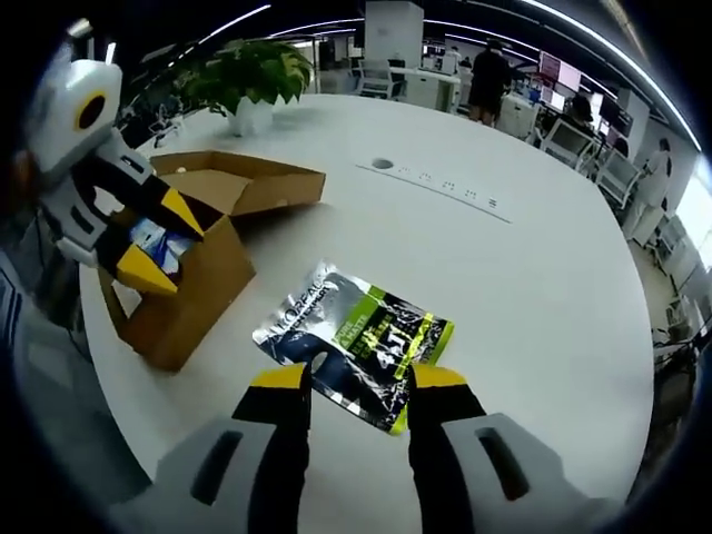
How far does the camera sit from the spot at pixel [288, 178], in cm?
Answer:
about 23.4 centimetres
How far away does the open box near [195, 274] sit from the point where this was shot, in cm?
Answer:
about 17.3 centimetres
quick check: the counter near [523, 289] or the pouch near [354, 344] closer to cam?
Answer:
the pouch
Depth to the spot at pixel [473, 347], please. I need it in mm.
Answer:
about 199 millimetres
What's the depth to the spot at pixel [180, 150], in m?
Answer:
about 0.586 metres
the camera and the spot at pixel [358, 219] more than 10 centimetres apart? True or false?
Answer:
true
